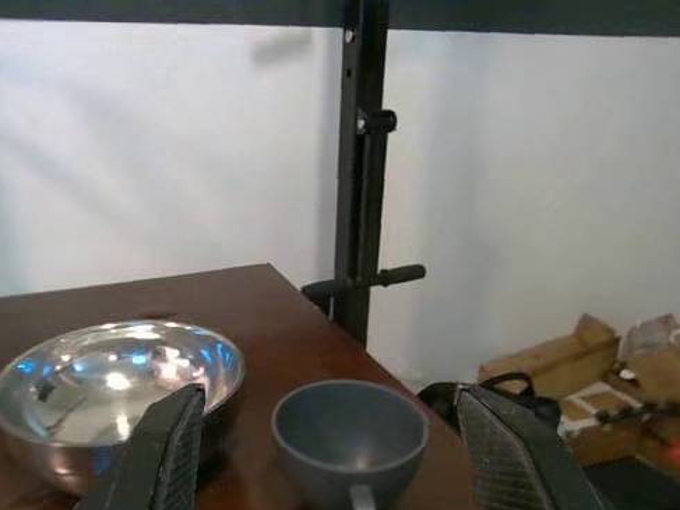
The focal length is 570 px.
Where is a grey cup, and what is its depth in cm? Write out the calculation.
Position in the image: (351, 447)
Edges: (277, 405), (406, 486)
Apparent span = √((406 − 277)² + (486 − 405)²) = 152 px
True span ≈ 8.9 cm
Distance = focal length × true span / apparent span = 570 × 8.9 / 152 = 33.4 cm
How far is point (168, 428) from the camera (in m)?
0.088
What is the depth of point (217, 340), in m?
0.429
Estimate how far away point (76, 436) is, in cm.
38.2
